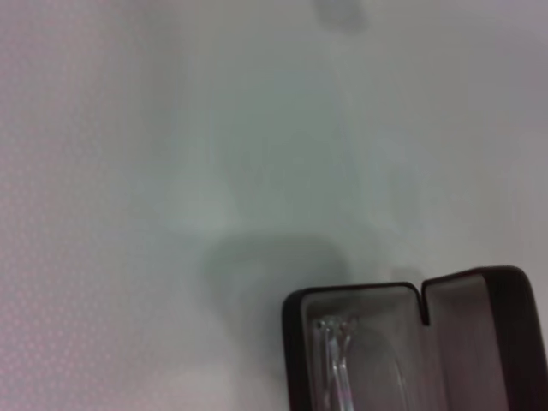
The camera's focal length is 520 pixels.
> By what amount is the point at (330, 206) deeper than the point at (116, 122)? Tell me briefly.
Roughly 32 millimetres.
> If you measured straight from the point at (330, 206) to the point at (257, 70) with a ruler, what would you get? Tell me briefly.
68 millimetres or so.
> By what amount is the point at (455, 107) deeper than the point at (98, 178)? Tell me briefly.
Just about 82 millimetres.
